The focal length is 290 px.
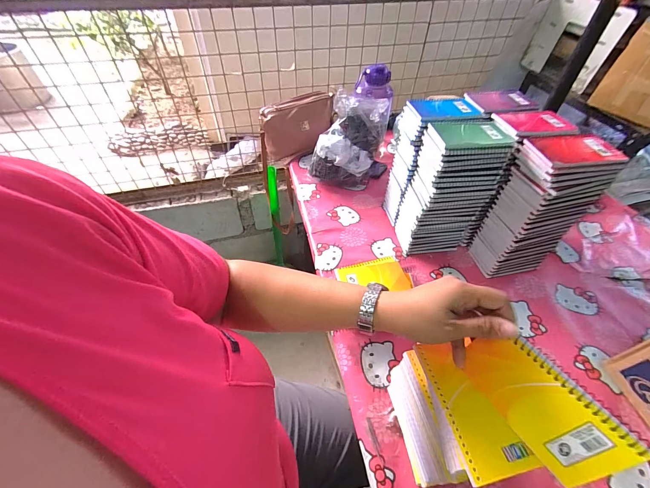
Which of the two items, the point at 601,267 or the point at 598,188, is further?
the point at 601,267

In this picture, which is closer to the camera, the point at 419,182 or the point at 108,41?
the point at 419,182

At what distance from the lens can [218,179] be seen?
3.718ft

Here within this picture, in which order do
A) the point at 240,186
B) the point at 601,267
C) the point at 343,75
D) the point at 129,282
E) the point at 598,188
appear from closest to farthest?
the point at 129,282 < the point at 598,188 < the point at 601,267 < the point at 343,75 < the point at 240,186

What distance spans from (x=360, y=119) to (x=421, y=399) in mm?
652

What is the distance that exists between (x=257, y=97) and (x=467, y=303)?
92.5 cm

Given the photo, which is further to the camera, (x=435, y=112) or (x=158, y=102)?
(x=158, y=102)

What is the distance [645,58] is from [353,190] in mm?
792

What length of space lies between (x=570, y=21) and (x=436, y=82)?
418 mm

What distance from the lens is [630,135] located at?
81.1 centimetres

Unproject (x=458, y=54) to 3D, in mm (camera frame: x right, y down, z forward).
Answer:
(476, -676, 1042)

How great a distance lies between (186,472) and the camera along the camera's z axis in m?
0.182

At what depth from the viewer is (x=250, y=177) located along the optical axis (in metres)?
1.161

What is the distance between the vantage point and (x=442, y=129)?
22.01 inches

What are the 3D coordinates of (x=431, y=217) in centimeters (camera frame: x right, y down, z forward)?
(22.5, -5.5, 61.7)

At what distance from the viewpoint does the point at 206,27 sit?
0.770 m

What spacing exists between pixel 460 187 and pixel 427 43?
698 mm

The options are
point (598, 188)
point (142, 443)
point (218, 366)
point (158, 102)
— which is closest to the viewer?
point (142, 443)

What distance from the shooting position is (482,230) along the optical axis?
65.8 cm

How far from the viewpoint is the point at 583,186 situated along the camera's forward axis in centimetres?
49.8

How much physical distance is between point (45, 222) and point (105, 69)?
0.865 m

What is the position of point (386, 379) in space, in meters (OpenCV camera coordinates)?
(0.110, 0.239, 0.516)

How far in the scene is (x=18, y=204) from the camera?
16.8cm
